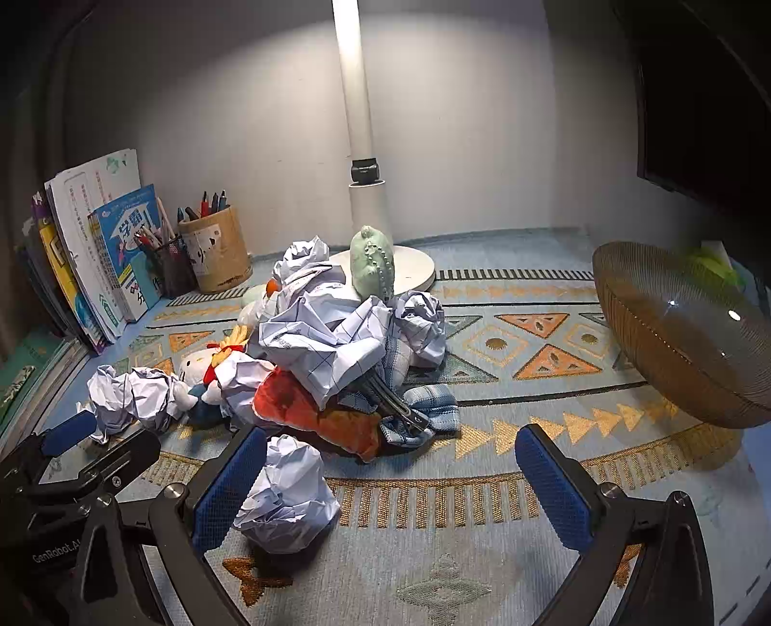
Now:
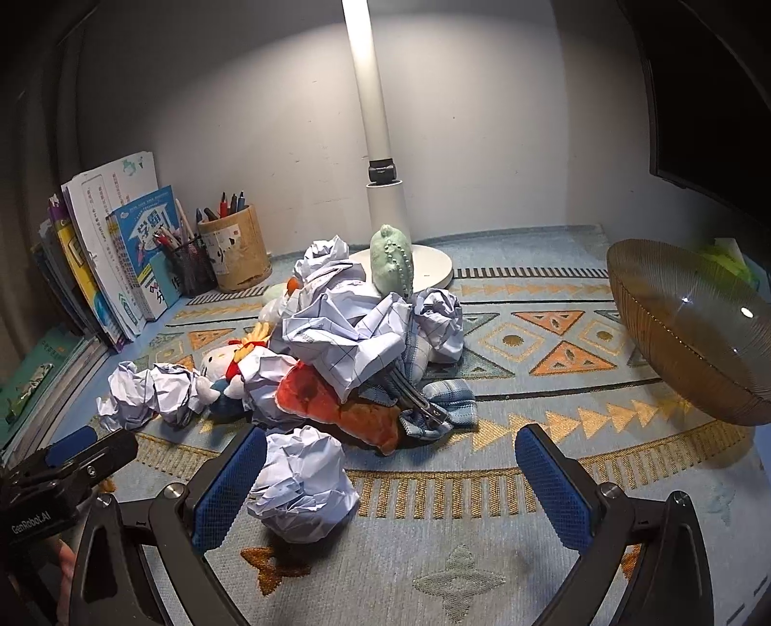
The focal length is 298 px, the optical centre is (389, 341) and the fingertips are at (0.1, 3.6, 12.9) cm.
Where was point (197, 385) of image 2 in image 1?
[174, 390]
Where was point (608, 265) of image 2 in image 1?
[594, 268]
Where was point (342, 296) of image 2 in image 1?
[321, 300]
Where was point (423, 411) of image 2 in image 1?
[404, 418]
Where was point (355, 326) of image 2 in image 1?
[334, 331]
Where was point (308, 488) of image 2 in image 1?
[287, 499]
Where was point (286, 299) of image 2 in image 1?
[265, 302]
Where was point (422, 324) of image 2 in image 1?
[403, 327]
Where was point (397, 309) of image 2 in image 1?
[377, 313]
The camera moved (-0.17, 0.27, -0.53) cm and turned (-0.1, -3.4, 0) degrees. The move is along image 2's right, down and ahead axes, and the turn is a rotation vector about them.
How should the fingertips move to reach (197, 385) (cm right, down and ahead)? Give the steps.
Match in image 1: (174, 390)
Lens distortion: too large to triangulate
Estimated depth ≈ 17.5 cm
Right of the camera ≈ -13.4 cm
Down from the camera ≈ 3.1 cm
From the fingertips = (right, down, depth) - fingertips = (-13.4, 3.1, 17.5) - (0.1, 3.6, 12.9) = (-13.5, -0.5, 4.6) cm
If I closed now, would that point be between the fingertips? no
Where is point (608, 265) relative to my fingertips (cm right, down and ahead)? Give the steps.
Match in image 1: (594, 268)
Lens distortion: too large to triangulate
Estimated depth ≈ 19.9 cm
Right of the camera ≈ 18.9 cm
Down from the camera ≈ -6.5 cm
From the fingertips = (right, down, depth) - fingertips = (18.9, -6.5, 19.9) - (0.1, 3.6, 12.9) = (18.8, -10.1, 7.0) cm
If I closed now, would that point be between the fingertips? no
